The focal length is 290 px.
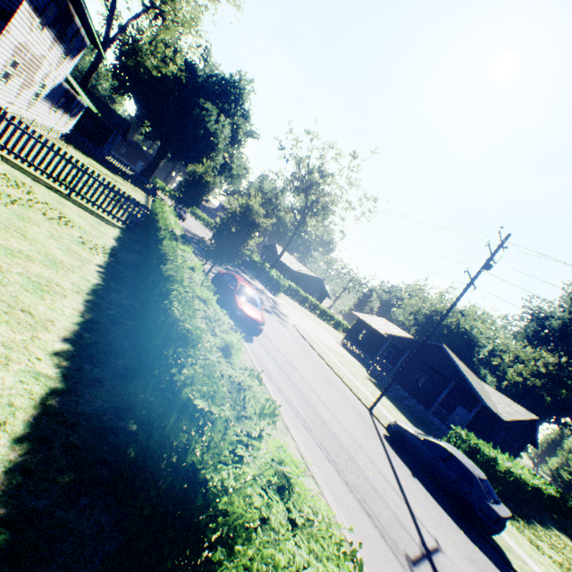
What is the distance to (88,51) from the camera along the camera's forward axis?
72250 mm

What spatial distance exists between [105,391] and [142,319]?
81.8 inches

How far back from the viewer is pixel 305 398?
415 inches

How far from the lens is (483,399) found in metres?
22.0

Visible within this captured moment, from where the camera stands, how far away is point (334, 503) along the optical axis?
608cm

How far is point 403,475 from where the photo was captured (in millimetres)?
10273

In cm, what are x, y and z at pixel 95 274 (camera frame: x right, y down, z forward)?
(-530, -31, 795)

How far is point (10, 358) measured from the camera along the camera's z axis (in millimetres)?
3971

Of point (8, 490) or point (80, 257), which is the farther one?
point (80, 257)

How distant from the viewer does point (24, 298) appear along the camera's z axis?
5211 millimetres

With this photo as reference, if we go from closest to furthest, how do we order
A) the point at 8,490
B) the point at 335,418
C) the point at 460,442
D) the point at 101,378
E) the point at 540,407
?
the point at 8,490 < the point at 101,378 < the point at 335,418 < the point at 460,442 < the point at 540,407

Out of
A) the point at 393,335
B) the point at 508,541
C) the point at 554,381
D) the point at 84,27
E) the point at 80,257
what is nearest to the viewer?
the point at 80,257

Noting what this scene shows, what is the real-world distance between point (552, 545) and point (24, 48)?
134 feet

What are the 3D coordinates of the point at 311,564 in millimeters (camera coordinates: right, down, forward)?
(181, 1973, 2027)

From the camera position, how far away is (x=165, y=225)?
11.9m

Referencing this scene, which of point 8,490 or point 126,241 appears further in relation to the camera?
point 126,241

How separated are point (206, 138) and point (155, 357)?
52.5m

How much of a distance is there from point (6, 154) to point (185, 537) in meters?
16.5

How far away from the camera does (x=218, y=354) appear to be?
4270 millimetres

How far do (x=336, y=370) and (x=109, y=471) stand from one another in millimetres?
16696

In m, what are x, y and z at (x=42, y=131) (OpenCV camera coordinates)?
(-21.01, -13.30, 24.67)

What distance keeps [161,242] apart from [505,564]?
15.8m
